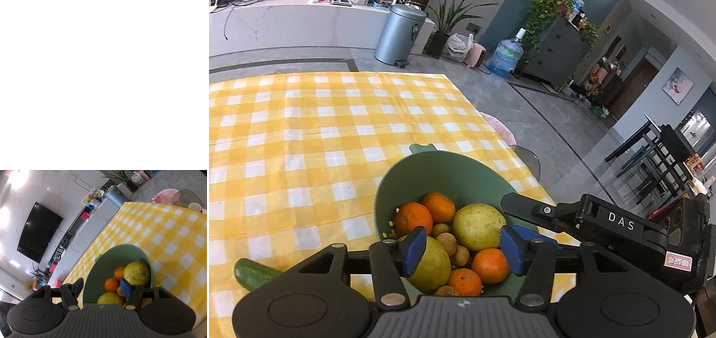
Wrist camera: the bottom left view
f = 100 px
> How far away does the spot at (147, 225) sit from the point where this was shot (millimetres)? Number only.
297
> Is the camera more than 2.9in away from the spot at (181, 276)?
yes
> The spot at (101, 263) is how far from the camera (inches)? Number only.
10.9
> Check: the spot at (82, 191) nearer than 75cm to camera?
no
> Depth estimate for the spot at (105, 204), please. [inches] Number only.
58.9
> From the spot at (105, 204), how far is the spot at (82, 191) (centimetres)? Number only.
55.3
